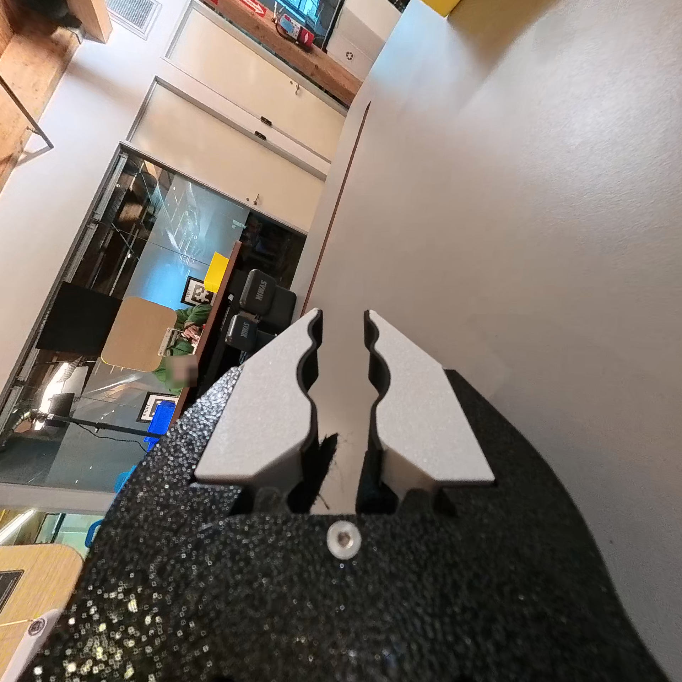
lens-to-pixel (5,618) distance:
29 centimetres.
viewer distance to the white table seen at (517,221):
14 centimetres.
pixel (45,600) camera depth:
30 centimetres.
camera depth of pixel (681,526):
7 centimetres.
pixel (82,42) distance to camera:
312 centimetres.
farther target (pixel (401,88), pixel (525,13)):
Pixel (401,88).
